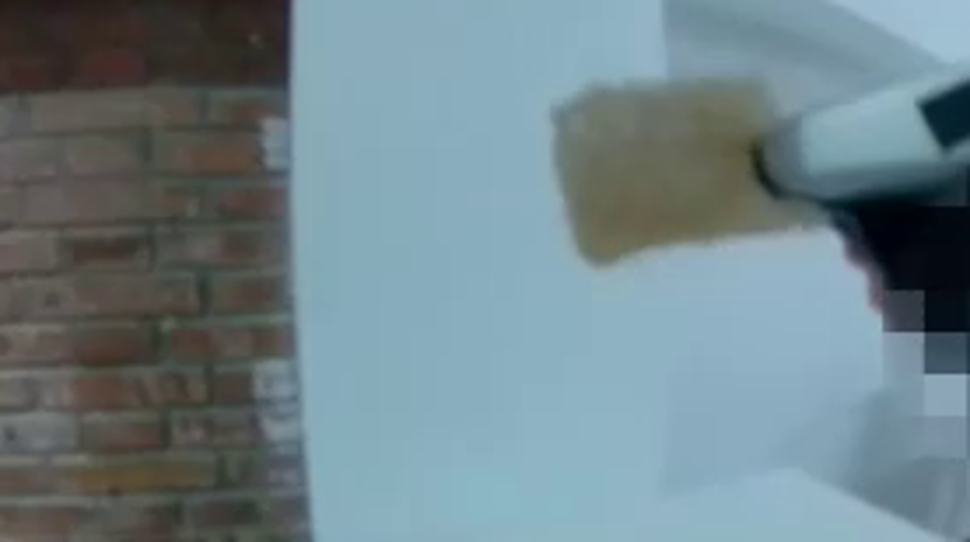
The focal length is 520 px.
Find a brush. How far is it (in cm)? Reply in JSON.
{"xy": [667, 166], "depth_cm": 16.2}
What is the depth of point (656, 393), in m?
0.599
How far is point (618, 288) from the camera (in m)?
0.569
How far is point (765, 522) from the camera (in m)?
0.544
